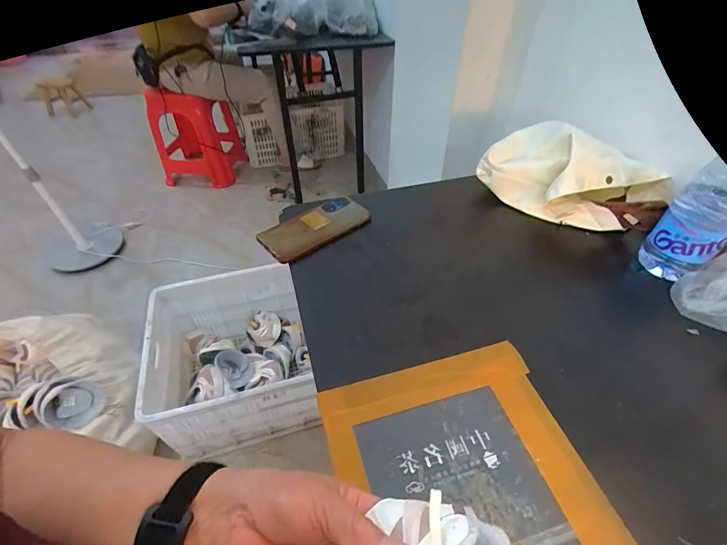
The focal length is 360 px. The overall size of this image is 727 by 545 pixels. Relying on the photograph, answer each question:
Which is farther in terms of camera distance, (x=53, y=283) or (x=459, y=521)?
(x=53, y=283)

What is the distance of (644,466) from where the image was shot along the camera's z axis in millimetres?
317

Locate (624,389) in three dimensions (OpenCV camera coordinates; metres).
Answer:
(0.272, 0.122, 0.374)

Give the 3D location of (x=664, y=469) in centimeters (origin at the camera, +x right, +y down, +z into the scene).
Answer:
(26.4, 17.3, 31.5)

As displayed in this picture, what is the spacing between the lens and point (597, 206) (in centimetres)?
53.1

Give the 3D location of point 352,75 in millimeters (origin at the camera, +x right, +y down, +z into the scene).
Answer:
(-50, -942, 1715)

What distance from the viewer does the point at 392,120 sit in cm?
151.9

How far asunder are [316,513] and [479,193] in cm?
54.5

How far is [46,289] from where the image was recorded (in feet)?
5.072

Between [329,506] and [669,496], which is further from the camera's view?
[669,496]

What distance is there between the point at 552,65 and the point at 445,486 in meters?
0.938

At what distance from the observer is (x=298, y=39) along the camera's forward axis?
1.250 meters

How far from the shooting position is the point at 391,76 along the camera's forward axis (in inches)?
55.29

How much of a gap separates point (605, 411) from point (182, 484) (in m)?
0.381

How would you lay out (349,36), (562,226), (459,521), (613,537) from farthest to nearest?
(349,36)
(562,226)
(613,537)
(459,521)

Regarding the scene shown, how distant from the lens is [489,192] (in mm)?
629

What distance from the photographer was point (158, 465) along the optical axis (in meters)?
0.275

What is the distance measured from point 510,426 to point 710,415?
217 mm

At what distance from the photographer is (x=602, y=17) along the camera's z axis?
0.765 metres

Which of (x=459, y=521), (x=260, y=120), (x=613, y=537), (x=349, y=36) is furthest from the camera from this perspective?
(x=260, y=120)

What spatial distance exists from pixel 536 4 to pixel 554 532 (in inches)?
37.74

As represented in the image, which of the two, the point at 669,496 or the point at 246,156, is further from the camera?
the point at 246,156

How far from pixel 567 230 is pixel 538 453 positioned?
1.228 ft
